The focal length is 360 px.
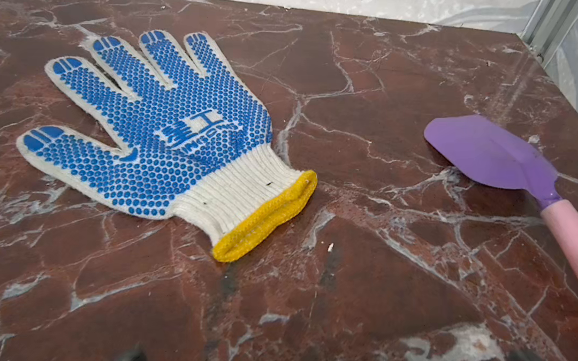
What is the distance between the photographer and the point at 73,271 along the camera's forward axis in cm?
19.3

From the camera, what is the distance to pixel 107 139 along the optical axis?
24.7 cm

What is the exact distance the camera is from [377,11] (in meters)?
0.423

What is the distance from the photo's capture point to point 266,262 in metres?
0.201

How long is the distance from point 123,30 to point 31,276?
0.715 feet

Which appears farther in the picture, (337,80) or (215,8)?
(215,8)

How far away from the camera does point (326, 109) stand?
0.283m

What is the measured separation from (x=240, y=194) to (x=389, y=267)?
0.094m

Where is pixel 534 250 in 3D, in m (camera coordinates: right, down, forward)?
(0.155, 0.041, 0.216)

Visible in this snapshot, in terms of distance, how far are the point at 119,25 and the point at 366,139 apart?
0.794 feet

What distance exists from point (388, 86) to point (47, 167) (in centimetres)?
25.2

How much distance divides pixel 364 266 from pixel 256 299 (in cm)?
6.1

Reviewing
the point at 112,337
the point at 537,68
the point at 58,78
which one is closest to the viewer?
the point at 112,337

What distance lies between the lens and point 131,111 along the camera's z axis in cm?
25.7

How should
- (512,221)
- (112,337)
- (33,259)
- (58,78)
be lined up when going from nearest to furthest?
(112,337) → (33,259) → (512,221) → (58,78)

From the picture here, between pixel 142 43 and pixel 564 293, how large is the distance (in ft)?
1.138

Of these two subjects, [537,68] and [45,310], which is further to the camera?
[537,68]

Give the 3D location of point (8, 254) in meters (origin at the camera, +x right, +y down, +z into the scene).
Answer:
(-0.137, 0.033, 0.197)

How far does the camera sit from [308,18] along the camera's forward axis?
371mm

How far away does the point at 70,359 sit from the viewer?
170mm

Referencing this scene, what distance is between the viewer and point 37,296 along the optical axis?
18.5 cm

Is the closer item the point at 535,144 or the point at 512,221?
the point at 512,221

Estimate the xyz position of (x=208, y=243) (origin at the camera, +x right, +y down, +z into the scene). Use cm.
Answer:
(-4.2, 3.2, 20.6)
